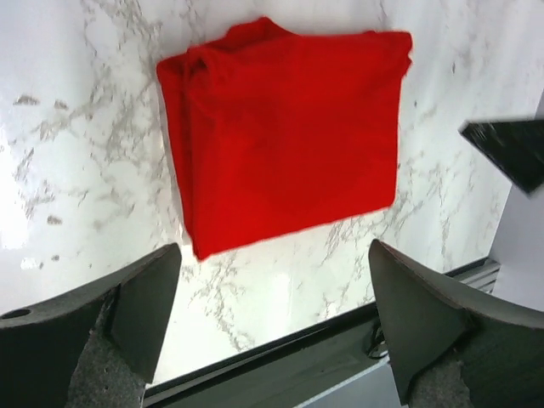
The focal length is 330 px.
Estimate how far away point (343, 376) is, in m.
0.567
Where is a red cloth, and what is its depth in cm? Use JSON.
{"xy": [284, 116], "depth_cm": 31.4}
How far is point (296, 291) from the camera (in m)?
0.438
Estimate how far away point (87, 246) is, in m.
0.282
